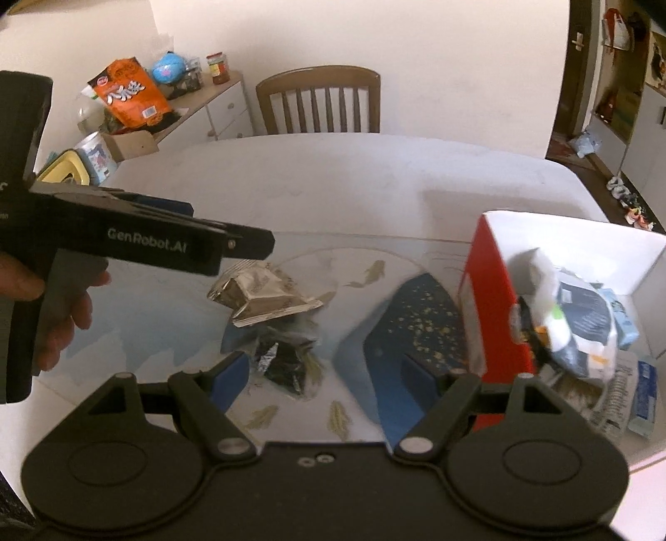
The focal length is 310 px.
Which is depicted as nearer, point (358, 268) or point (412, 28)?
point (358, 268)

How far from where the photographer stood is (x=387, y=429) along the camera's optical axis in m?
0.227

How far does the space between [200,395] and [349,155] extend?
45.5 centimetres

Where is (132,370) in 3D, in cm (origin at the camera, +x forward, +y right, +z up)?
(26.2, -21.2, -8.7)

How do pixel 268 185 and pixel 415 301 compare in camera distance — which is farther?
pixel 268 185

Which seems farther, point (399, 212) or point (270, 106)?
point (270, 106)

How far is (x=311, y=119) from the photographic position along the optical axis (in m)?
1.060

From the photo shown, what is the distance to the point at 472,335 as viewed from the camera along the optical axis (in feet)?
0.804

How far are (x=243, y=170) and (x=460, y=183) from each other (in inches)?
13.22

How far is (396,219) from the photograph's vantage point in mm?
368

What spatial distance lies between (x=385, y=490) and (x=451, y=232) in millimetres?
349

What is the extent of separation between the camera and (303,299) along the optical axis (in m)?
0.297

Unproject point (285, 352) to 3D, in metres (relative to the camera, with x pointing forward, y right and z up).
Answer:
(0.269, -0.045, -0.059)

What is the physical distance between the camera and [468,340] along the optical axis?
0.253m

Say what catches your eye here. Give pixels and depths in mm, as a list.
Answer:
- crumpled dark wrapper (287,362): 264 mm

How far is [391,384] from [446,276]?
13.3 cm

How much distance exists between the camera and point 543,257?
22.1cm

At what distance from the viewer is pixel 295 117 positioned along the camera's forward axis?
3.416 feet
